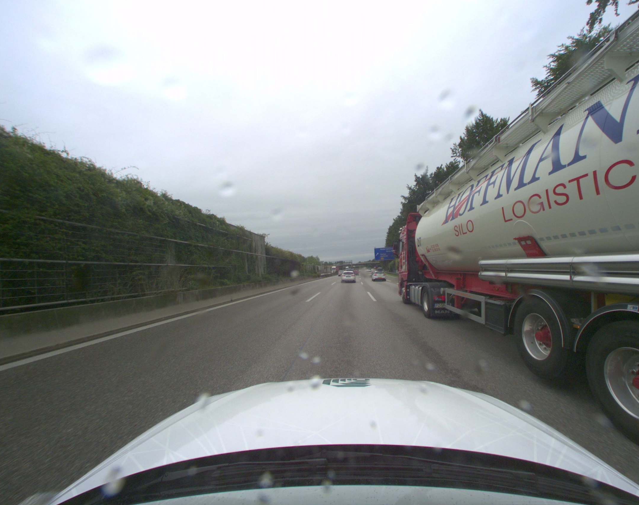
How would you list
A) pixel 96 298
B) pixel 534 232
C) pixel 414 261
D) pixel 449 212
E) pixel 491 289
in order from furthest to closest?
1. pixel 414 261
2. pixel 96 298
3. pixel 449 212
4. pixel 491 289
5. pixel 534 232

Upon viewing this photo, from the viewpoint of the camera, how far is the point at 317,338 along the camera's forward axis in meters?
6.38

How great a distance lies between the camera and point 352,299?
14.8 metres

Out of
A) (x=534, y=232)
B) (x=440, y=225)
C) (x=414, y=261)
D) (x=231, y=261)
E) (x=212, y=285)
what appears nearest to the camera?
(x=534, y=232)

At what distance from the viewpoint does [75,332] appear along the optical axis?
703cm

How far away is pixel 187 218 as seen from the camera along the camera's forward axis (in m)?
13.6

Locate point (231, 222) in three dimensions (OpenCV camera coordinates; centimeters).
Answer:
(-557, -185, 1922)

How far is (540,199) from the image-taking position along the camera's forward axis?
136 inches

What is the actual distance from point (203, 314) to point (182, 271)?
354 cm

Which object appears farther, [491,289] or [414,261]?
[414,261]

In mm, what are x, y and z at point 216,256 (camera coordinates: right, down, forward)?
(-5492, 279, 16221)

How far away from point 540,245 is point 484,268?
233 centimetres

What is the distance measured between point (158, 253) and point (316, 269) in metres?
46.8

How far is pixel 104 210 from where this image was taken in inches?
352

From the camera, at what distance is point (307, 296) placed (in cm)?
1725

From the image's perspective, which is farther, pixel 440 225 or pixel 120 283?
pixel 120 283

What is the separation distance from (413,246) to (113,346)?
9.61 metres

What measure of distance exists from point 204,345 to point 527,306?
235 inches

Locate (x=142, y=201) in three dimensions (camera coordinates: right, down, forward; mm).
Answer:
(-5867, -1642, 10303)

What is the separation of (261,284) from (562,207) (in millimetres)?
19608

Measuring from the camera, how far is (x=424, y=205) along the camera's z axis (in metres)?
9.04

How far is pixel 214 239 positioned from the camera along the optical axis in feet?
52.7

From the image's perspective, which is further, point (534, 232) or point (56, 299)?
point (56, 299)
